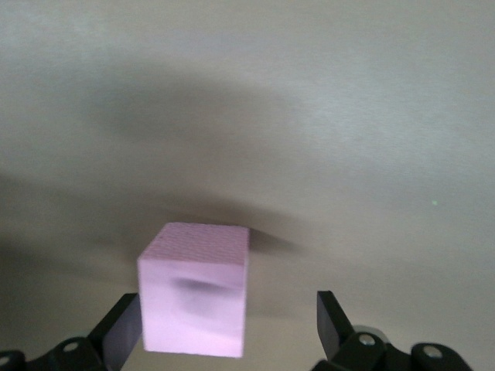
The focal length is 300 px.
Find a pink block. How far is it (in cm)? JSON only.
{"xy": [193, 266], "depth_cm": 16.5}
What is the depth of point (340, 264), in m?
0.227
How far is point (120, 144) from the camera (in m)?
0.206
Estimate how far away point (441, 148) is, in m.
0.203
